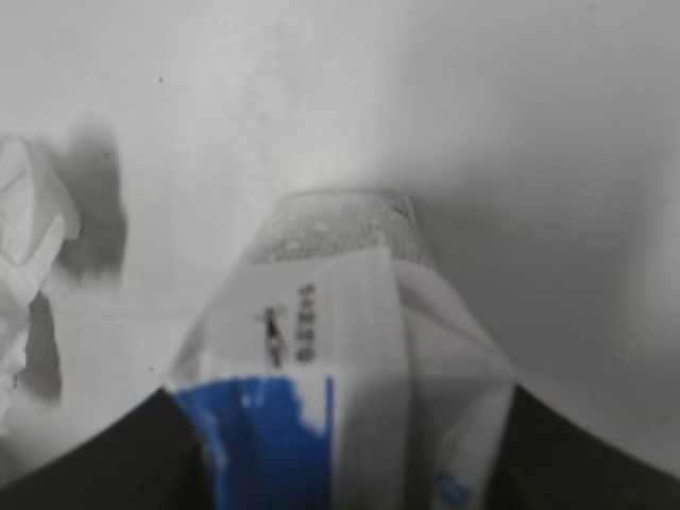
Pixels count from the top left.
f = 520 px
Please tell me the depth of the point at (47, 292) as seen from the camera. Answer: 170 millimetres
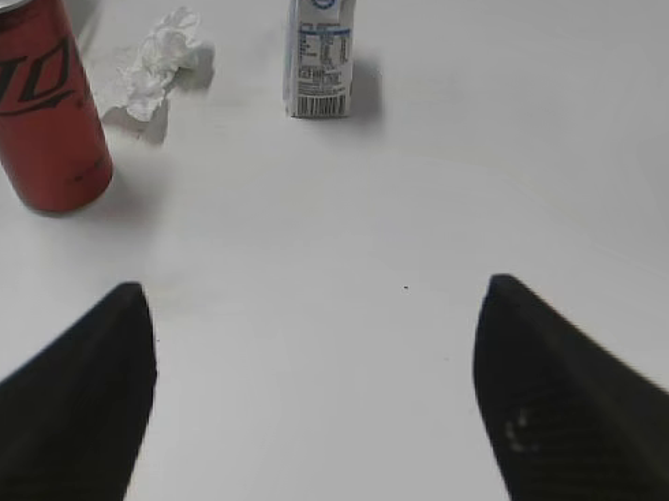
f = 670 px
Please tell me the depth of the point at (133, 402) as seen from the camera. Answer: 110 millimetres
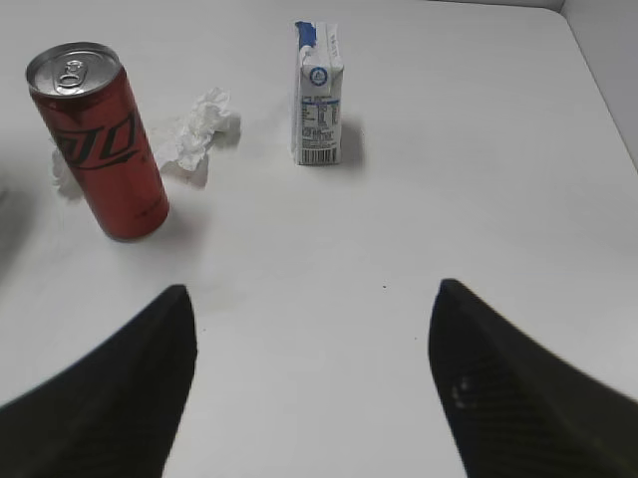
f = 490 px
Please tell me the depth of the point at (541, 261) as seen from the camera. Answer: 383 millimetres
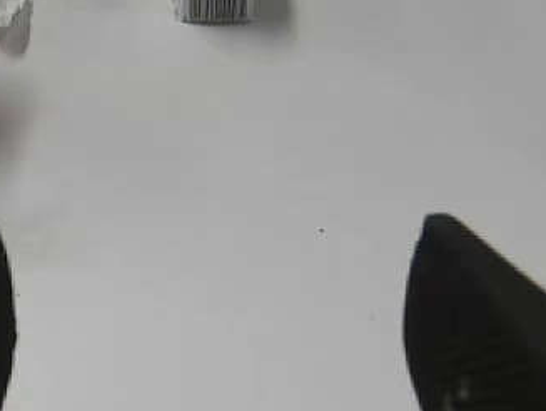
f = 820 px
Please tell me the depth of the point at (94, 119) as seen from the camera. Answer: 388 millimetres
